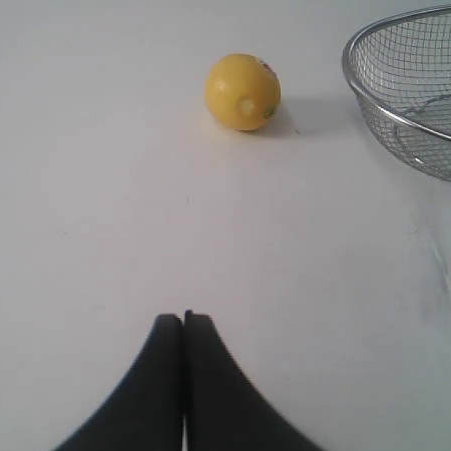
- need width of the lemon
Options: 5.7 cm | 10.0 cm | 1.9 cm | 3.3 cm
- 5.7 cm
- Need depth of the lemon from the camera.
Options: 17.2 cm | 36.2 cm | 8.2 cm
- 36.2 cm
